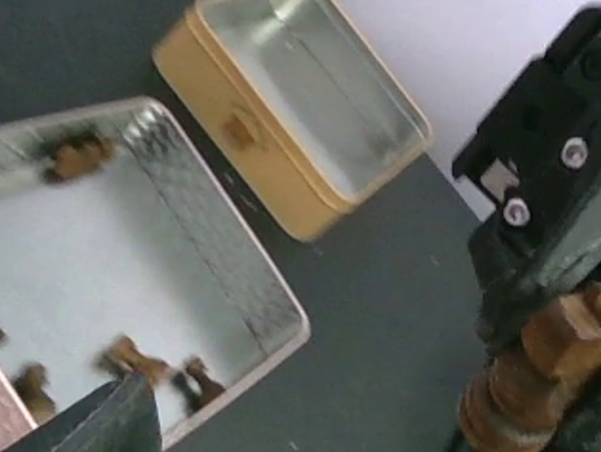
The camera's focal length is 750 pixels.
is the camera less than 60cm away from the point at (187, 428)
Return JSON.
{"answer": true}

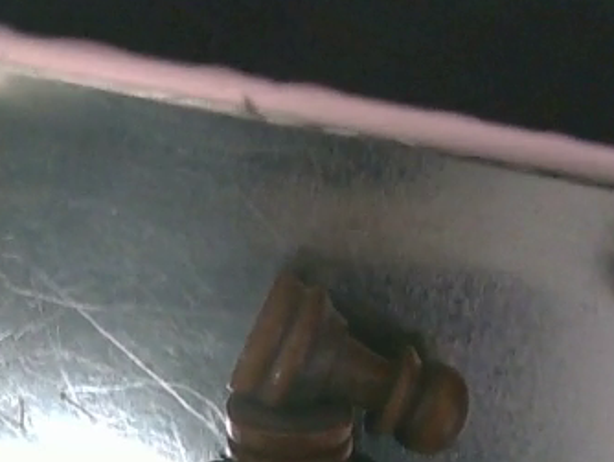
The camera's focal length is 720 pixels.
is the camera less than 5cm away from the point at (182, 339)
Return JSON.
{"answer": false}

